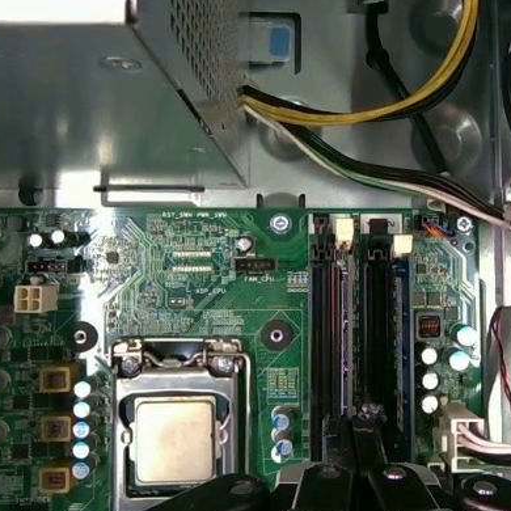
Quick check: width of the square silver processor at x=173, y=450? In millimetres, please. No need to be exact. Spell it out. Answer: thirty-one millimetres
